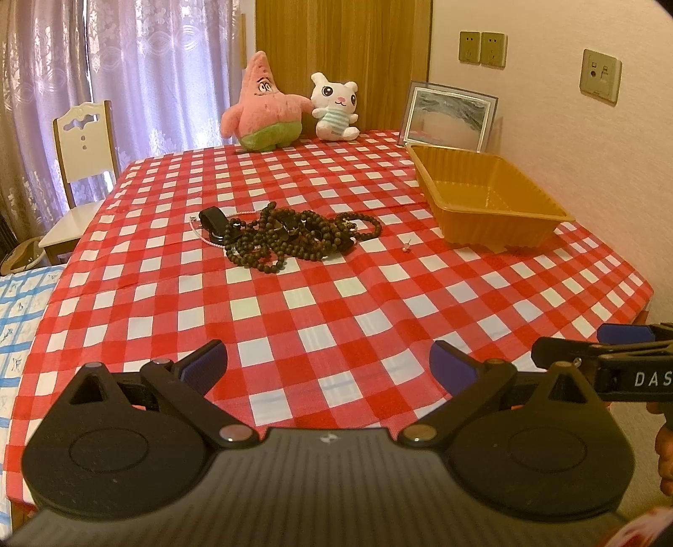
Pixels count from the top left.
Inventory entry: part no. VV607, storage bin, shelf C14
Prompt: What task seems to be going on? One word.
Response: Tidying

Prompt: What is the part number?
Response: VV607

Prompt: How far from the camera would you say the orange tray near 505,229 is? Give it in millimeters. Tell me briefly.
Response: 346 millimeters from the camera.

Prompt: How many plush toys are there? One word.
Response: Two

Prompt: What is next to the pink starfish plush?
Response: A white plush toy

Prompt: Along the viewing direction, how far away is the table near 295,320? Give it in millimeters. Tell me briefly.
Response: Approximately 279 millimeters.

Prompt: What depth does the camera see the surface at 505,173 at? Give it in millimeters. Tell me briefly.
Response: Approximately 490 millimeters.

